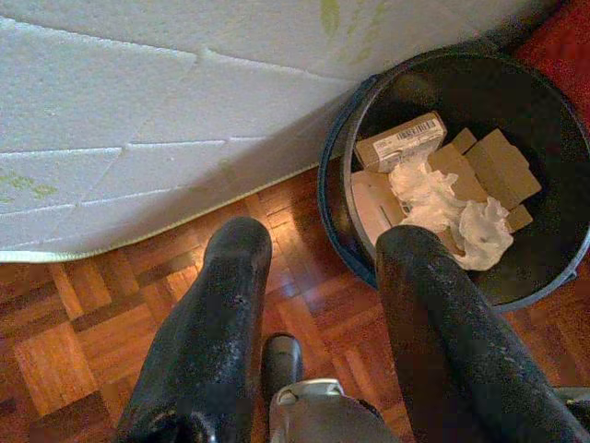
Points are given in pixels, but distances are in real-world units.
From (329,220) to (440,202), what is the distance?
0.549 feet

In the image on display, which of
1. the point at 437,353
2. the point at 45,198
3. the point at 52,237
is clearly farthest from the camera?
the point at 52,237

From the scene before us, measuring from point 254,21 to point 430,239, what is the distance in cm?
17.5

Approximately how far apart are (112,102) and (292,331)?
0.48m

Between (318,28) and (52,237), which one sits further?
(52,237)

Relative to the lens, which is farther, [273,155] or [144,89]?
[273,155]

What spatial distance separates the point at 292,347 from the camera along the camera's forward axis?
596 mm

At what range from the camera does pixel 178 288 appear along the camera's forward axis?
611 millimetres

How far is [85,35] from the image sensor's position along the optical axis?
0.549ft

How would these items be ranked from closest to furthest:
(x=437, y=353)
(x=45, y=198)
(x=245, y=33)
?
(x=437, y=353) → (x=245, y=33) → (x=45, y=198)

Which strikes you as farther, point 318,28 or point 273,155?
point 273,155

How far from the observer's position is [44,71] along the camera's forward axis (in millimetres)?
177

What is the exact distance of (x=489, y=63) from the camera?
409 mm

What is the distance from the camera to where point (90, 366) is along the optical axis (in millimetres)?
596

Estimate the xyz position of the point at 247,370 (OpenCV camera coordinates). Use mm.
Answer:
(-8, 24, 61)

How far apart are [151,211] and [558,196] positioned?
1.635ft

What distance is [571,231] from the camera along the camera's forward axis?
1.356 ft

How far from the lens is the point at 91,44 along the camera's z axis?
17.4cm

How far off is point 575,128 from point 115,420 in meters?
0.75

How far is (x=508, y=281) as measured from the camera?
0.44 metres

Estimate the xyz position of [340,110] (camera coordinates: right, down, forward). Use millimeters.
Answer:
(52, -127, 428)

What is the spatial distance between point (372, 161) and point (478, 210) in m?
0.15

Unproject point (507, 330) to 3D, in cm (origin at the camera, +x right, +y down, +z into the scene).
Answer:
(3.6, 1.9, 6.4)
